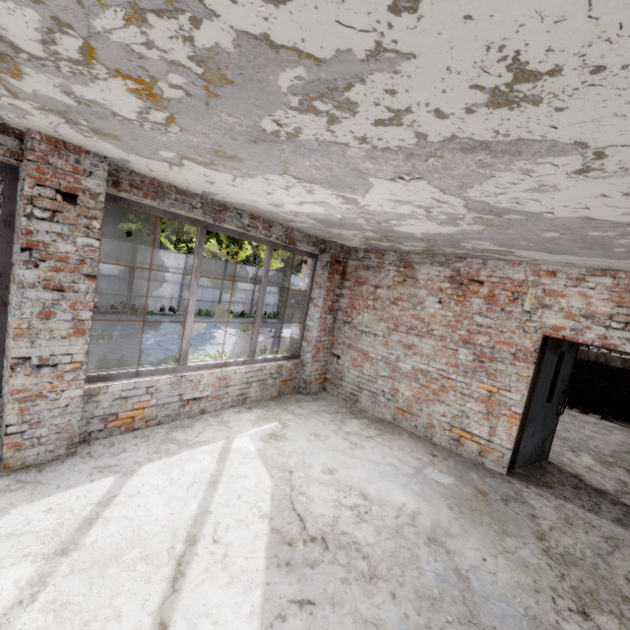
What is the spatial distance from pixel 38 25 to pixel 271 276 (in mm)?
24000

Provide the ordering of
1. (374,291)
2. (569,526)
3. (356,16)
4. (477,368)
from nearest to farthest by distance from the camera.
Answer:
(356,16), (569,526), (477,368), (374,291)

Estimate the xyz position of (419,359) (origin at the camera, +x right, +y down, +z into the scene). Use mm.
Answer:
(1889, 807, 5676)

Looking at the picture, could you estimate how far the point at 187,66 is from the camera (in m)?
1.41

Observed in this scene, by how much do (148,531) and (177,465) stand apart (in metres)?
0.94

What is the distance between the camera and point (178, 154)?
2.65m

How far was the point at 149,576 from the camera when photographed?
2340mm

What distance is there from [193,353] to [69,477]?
913cm

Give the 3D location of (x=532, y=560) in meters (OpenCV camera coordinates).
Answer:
(2.20, 2.48, 3.19)

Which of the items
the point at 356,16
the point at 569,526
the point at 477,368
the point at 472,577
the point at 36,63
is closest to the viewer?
the point at 356,16

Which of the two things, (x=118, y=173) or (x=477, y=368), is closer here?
(x=118, y=173)

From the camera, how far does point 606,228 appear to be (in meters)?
2.54

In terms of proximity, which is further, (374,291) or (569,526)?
(374,291)

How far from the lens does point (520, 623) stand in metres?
2.50

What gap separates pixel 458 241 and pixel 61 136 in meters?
4.34

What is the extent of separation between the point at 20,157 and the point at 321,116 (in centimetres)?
295

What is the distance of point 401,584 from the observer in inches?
105

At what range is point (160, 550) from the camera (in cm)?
256

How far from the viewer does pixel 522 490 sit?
4449 millimetres

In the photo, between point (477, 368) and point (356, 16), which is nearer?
point (356, 16)

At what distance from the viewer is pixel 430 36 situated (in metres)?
1.01

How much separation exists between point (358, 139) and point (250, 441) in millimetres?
3989

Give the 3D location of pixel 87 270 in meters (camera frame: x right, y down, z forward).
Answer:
(-2.32, -0.46, 3.21)
